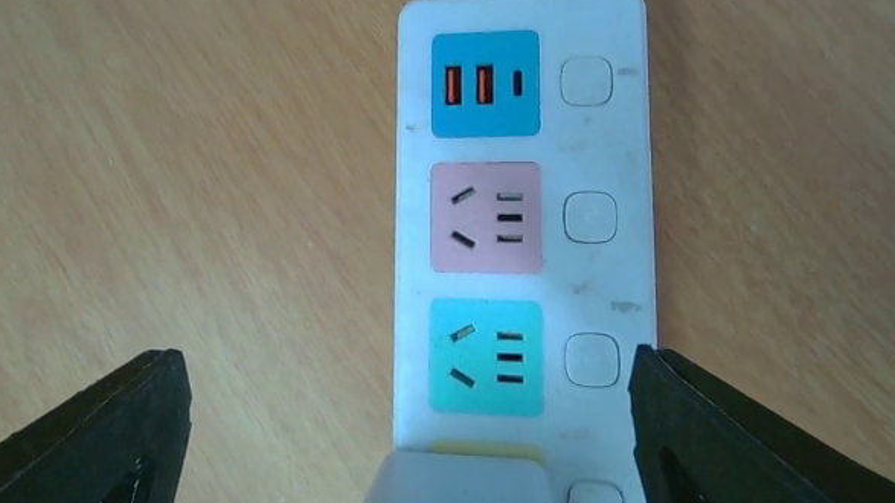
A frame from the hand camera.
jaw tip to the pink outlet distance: 3.8 in.
